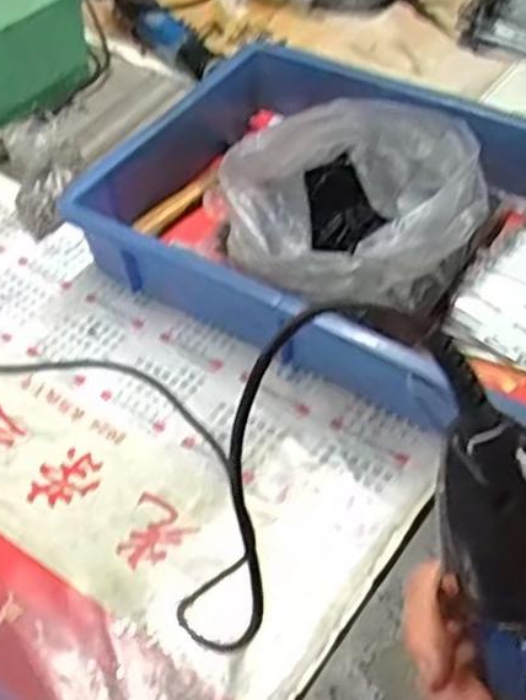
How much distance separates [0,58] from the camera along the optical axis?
2.597 feet

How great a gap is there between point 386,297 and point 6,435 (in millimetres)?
297

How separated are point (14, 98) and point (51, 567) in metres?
0.498

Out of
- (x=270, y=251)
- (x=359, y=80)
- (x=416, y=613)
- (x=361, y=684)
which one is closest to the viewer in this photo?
(x=416, y=613)

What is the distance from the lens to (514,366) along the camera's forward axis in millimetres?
618

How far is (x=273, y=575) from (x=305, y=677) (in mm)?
66

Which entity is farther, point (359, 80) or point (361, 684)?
point (359, 80)

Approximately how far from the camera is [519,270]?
2.114ft

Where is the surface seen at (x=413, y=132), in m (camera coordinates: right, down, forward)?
(0.112, -0.162, 0.636)

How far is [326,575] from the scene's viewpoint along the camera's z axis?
52.0 cm

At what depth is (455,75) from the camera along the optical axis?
0.930 metres

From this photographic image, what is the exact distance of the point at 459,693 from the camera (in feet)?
0.954

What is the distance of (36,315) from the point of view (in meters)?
0.690

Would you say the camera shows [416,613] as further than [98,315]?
No

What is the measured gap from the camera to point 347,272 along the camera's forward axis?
578 millimetres

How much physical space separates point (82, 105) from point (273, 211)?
1.080 ft

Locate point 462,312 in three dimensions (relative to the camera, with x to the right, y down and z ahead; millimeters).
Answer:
(153, -28, 646)

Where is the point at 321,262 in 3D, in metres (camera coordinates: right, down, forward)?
(0.040, -0.060, 0.585)

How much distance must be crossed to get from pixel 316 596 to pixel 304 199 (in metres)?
0.318

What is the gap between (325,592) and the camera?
0.512 m

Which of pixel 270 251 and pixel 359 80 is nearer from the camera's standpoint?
pixel 270 251

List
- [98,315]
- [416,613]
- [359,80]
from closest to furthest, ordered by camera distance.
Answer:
[416,613], [98,315], [359,80]

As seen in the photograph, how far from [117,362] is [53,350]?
55mm
